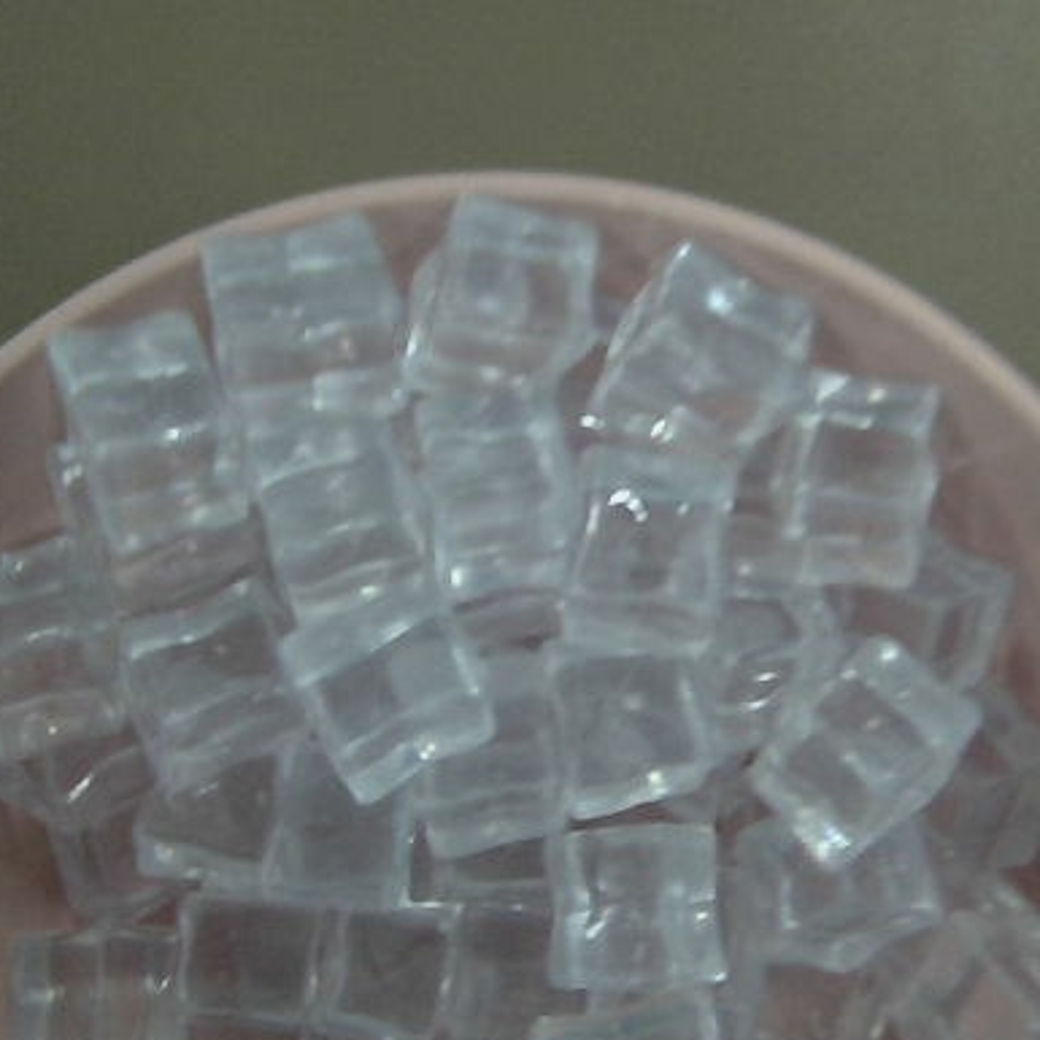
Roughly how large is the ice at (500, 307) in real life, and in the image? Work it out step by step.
True size ≈ 2.5 cm
Opposite edges: (498, 387), (504, 204)
Apparent size = √((504 - 498)² + (387 - 204)²) = 183 px
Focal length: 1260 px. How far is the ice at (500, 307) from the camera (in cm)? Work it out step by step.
Depth = focal length · true size / apparent size = 1260 · 2.5 / 183 = 17.2 cm
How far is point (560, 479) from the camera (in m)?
0.18
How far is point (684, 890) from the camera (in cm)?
19.5
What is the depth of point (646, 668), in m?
0.19
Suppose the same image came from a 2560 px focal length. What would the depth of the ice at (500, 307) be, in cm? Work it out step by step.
Depth = focal length · true size / apparent size = 2560 · 2.5 / 183 = 35.0 cm
